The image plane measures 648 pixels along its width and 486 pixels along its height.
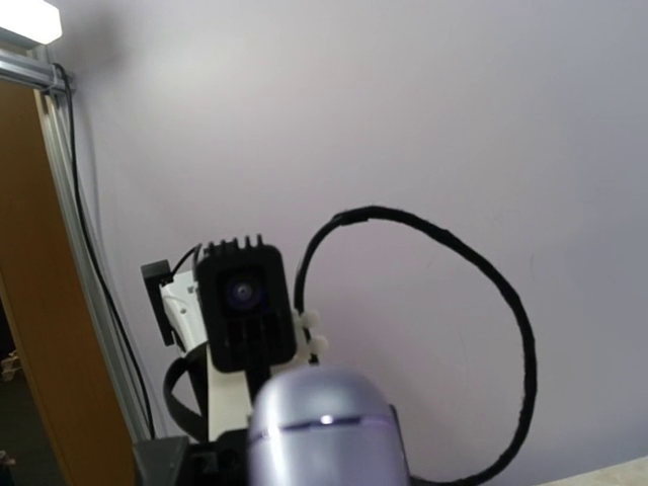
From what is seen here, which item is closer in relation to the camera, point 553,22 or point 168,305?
point 168,305

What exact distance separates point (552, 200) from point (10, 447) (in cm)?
338.6

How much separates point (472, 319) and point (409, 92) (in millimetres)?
314

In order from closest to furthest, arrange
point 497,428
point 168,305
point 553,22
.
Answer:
1. point 168,305
2. point 553,22
3. point 497,428

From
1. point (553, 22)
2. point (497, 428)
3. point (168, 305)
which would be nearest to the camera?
point (168, 305)

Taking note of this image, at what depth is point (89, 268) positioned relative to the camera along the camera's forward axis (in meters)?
0.728

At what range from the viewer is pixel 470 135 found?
653mm

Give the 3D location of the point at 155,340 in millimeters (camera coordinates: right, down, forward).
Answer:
(-245, 146, 749)

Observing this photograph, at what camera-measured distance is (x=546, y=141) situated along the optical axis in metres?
0.639

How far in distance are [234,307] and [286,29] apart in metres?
0.563

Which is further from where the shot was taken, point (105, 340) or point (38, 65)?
point (105, 340)

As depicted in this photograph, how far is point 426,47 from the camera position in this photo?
64.7 centimetres

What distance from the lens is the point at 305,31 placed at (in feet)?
2.184

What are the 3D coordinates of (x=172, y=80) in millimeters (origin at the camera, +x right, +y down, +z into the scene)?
(-207, -231, 699)

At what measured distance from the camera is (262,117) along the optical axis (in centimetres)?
68.8

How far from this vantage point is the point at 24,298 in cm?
143.6

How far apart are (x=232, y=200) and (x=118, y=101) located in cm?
22.8

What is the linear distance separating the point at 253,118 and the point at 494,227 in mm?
354

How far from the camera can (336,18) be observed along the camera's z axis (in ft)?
2.159

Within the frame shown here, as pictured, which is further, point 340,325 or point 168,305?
point 340,325

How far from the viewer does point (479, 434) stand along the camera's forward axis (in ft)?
2.281

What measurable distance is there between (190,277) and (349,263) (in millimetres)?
294

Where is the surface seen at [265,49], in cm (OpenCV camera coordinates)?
(-7.2, -26.4, 67.6)
